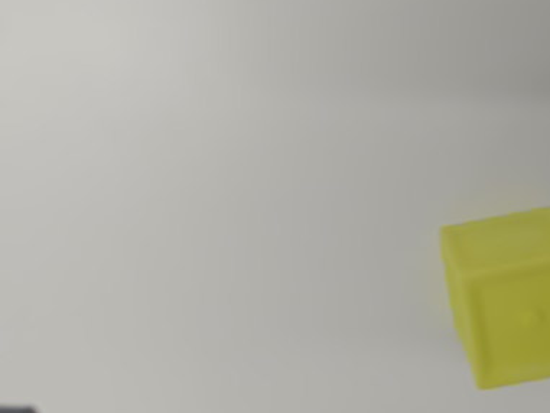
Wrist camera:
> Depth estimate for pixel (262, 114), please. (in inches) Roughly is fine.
13 inches or so.
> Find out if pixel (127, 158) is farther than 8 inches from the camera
Yes
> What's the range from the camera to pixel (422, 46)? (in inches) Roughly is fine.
Roughly 12 inches.
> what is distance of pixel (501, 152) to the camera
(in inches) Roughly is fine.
Around 13 inches.
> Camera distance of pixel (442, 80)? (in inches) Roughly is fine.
12 inches from the camera.
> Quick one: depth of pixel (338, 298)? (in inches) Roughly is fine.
14 inches or so.
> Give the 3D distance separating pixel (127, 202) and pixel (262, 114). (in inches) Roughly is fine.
Just about 3 inches.
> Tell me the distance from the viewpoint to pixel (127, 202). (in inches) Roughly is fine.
13 inches from the camera.
